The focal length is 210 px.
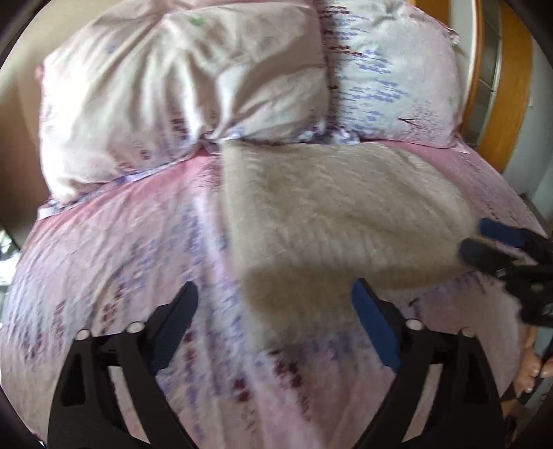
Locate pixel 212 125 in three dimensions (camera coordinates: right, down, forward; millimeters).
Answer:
(-83, -130, 245)

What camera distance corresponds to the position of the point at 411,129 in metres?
0.31

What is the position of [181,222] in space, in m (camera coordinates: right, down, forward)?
(-0.103, -0.003, 0.215)

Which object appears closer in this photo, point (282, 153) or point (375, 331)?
point (375, 331)

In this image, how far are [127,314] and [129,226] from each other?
11.4 centimetres

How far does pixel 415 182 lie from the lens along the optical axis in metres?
0.22

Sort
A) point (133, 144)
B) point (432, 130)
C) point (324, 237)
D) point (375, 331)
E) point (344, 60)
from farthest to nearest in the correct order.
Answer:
point (432, 130) → point (344, 60) → point (133, 144) → point (324, 237) → point (375, 331)

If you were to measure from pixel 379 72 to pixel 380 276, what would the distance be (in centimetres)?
34.1

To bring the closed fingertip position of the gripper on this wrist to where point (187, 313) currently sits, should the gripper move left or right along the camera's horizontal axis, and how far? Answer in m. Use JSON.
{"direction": "left", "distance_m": 0.043}

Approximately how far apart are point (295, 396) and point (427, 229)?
0.19 meters

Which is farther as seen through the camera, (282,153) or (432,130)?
(432,130)

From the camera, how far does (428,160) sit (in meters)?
0.36

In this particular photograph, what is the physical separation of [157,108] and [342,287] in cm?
27.8

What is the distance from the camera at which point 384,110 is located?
29.6 cm

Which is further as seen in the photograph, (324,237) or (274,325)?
(324,237)

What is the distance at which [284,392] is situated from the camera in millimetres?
117

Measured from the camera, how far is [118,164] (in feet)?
0.76

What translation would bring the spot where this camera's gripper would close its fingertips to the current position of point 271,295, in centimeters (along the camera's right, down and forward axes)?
(-0.2, 1.0, -0.1)

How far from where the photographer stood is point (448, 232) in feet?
0.55

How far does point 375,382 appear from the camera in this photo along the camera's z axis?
0.12m

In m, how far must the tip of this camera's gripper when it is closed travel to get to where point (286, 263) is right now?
0.01

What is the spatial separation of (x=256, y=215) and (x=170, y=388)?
6.22 inches

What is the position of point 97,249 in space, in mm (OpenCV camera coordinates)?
(-218, 30, 188)

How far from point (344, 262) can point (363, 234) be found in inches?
1.33

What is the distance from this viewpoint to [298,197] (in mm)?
182

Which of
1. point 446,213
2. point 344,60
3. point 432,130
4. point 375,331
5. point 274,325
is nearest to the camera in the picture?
point 375,331

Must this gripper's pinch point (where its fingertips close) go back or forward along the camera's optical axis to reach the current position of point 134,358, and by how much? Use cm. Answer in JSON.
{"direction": "back", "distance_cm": 8.3}
